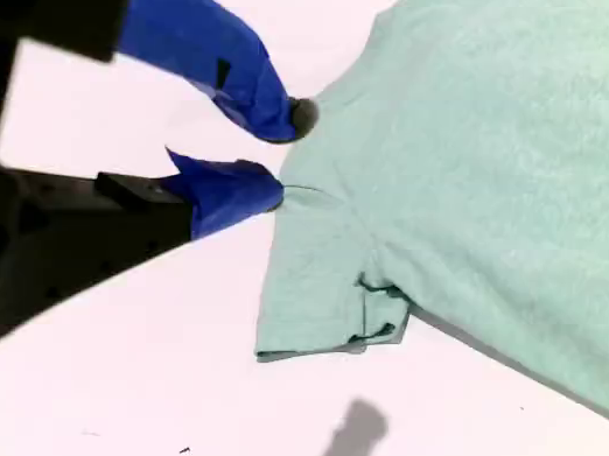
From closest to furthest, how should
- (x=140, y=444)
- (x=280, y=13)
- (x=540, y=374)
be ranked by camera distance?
(x=540, y=374)
(x=140, y=444)
(x=280, y=13)

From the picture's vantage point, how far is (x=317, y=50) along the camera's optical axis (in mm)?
271

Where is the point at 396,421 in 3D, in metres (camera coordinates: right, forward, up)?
(0.030, 0.171, -0.070)

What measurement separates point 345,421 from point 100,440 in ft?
0.378

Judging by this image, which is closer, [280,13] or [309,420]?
[309,420]

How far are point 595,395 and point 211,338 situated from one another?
0.145 meters

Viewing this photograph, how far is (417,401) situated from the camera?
17.1 cm

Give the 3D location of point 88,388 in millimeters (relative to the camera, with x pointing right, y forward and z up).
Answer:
(-100, 246, -81)

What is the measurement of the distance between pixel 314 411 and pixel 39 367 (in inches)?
6.30

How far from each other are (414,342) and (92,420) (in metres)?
0.152

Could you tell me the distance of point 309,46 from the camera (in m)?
0.276

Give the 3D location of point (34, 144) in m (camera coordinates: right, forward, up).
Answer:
(-0.204, 0.392, 0.071)

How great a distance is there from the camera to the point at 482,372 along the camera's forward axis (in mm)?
165

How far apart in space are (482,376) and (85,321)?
0.649 feet

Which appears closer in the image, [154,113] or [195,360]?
[195,360]

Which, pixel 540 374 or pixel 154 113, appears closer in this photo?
pixel 540 374

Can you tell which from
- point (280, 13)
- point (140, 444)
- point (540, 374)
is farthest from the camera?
point (280, 13)

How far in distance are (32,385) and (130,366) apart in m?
0.063

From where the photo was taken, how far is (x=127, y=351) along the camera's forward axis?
24.4 cm

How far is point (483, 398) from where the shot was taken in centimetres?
16.1

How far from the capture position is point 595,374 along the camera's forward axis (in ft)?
0.476

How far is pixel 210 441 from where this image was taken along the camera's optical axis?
0.663ft

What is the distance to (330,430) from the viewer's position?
0.593 feet
